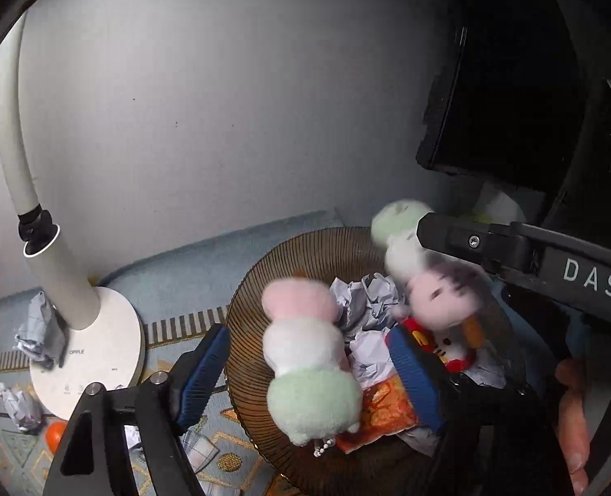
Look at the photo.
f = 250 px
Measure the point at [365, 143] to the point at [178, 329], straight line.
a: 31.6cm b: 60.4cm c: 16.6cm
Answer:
a: 31.6cm
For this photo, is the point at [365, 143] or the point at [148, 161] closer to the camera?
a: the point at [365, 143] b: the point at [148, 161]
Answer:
b: the point at [148, 161]
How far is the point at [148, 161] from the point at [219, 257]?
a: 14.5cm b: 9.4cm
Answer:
a: 14.5cm
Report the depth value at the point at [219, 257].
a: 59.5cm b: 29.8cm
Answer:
b: 29.8cm
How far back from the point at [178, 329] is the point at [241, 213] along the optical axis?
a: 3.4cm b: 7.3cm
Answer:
b: 7.3cm
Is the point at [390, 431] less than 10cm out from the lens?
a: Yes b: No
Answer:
b: No
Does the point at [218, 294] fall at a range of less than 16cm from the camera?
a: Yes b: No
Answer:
b: No
